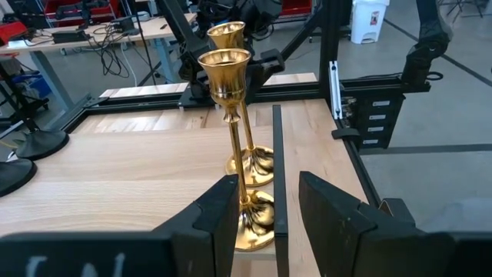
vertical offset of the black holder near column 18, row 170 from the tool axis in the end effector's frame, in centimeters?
9.0 cm down.
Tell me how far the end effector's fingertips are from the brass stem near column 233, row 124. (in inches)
2.9 in.
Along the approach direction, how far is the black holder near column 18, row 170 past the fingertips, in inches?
7.5 in.
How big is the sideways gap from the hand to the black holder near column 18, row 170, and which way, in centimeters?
31.0 cm left.
